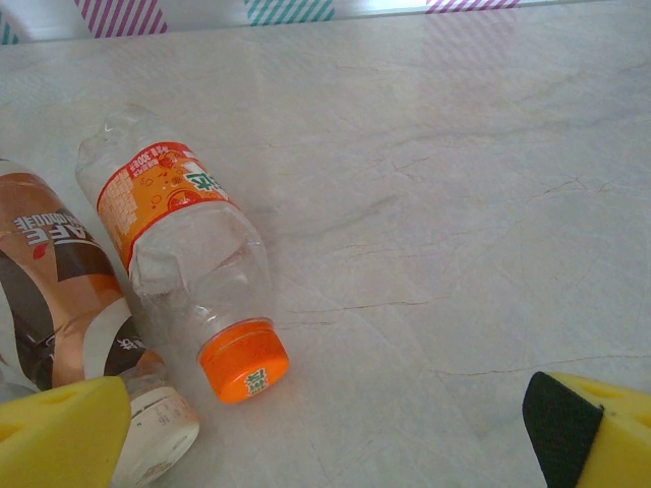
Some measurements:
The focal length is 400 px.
Is this statement false or true: the orange-cap bottle at (188,244) is not to the right of the brown-label bottle at (61,295)?
False.
If the image were mirrored left-to-right, which side would the brown-label bottle at (61,295) be on relative to the orange-cap bottle at (188,244), left or right?
Right.
